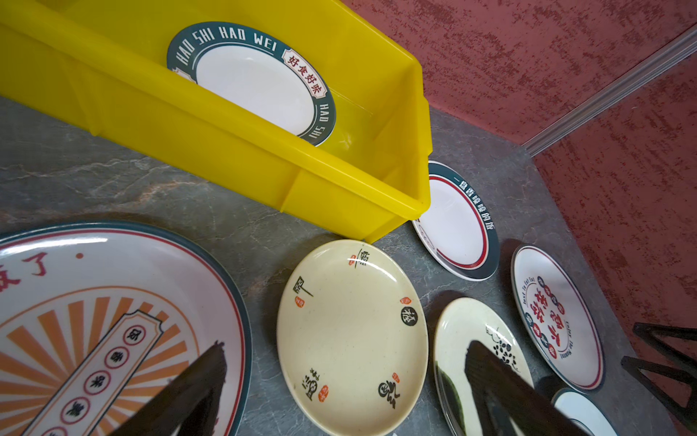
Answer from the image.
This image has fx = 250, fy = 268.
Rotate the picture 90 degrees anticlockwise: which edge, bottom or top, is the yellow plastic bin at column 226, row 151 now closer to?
bottom
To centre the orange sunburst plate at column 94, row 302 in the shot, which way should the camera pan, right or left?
left
